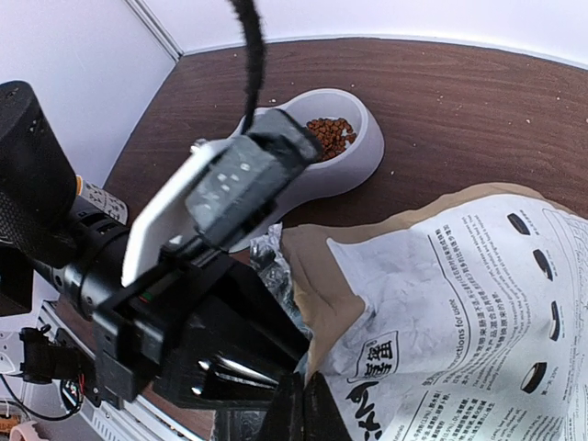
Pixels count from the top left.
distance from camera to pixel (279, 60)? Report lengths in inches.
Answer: 22.0 in
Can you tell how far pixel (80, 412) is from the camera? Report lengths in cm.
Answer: 39.4 cm
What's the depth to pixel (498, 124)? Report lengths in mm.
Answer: 362 mm
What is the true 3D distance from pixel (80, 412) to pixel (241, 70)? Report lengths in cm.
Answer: 74.1 cm
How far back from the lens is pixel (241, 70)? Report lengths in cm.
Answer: 58.7 cm
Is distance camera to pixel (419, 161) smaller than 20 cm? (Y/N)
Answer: N
